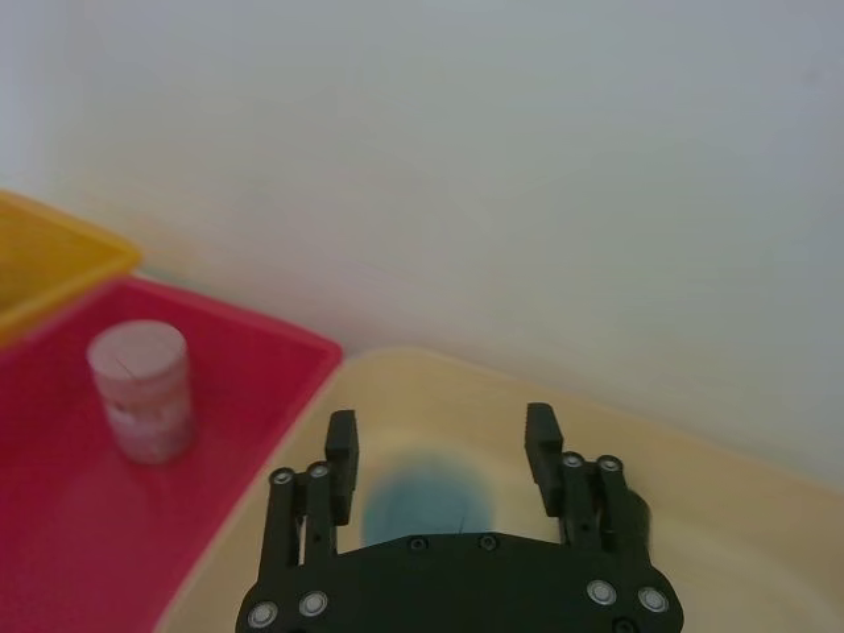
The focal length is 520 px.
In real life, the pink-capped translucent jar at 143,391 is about 3.5 inches long.
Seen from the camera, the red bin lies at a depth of 11.3 inches.
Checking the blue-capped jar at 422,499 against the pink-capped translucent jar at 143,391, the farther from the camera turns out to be the blue-capped jar.
